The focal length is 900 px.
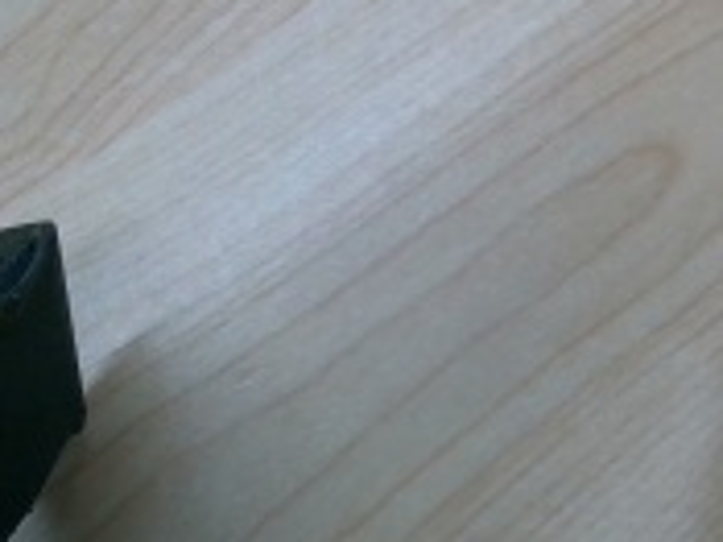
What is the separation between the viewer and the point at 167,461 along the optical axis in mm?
98

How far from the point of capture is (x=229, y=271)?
106 millimetres

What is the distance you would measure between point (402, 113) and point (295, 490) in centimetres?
4.9

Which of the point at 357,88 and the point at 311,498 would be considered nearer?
the point at 311,498

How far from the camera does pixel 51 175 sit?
4.43 inches

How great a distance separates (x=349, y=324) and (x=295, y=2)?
0.154 feet

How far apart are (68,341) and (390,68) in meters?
0.054

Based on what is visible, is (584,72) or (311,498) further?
(584,72)

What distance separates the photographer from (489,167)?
0.110m

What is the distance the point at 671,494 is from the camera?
9.3 centimetres

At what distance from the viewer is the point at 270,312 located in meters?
0.104

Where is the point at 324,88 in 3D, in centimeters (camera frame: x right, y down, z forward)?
(-0.5, -2.3, 11.6)

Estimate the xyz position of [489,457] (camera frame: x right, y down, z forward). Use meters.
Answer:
(0.014, 0.020, 0.096)

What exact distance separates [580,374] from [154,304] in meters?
0.049

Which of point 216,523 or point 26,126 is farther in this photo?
point 26,126

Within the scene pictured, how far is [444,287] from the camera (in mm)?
104

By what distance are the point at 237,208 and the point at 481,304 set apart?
1.24 inches

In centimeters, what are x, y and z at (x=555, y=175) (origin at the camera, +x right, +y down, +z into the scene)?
(2.4, -1.2, 10.9)

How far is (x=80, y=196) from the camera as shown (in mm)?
111

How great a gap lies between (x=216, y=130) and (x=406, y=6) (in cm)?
3.1

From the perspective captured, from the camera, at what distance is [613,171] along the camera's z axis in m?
0.109
